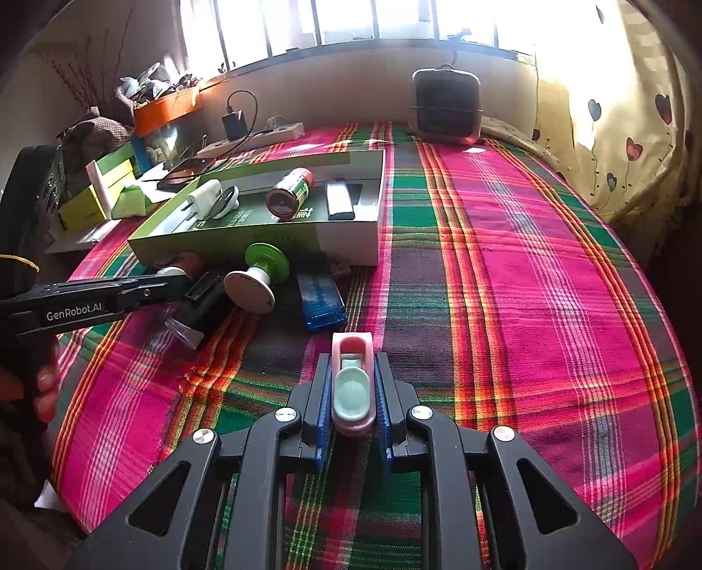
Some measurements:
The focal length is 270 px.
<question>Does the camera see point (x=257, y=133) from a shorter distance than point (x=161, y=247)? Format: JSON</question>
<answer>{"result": false}</answer>
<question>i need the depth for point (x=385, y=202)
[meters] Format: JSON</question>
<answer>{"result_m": 0.243}</answer>
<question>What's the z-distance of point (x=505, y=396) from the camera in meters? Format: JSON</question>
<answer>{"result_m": 0.108}</answer>
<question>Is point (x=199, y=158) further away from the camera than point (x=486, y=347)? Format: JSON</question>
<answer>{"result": true}</answer>
